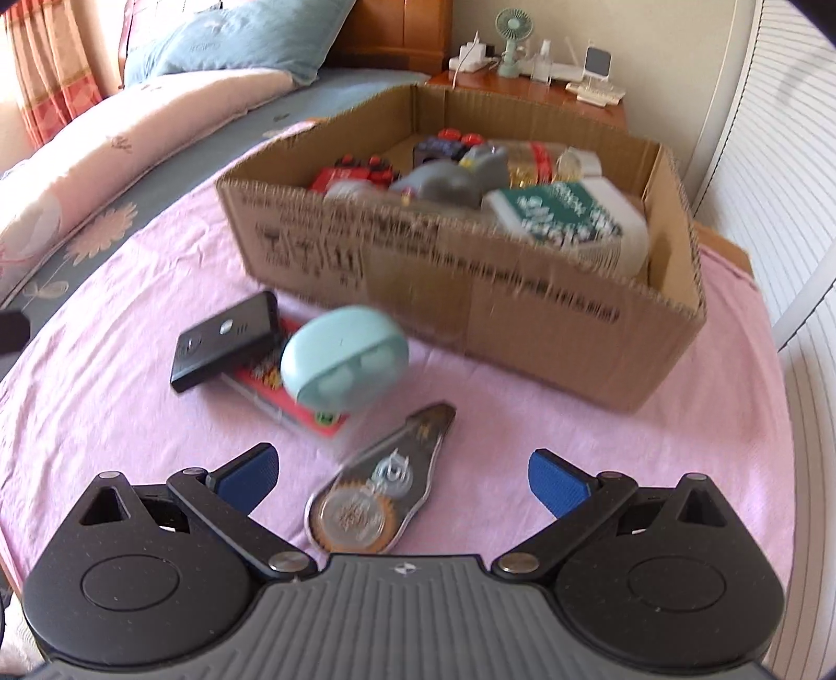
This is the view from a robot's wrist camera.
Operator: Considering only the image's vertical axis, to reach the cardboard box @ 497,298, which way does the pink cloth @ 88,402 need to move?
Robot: up
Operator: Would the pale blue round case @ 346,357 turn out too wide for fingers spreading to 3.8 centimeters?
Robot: Yes.
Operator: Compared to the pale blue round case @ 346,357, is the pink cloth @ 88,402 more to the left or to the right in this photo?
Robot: left
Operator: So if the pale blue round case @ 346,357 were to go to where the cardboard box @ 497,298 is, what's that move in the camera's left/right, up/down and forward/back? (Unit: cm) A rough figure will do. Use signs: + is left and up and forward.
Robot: (-6, +2, +0)
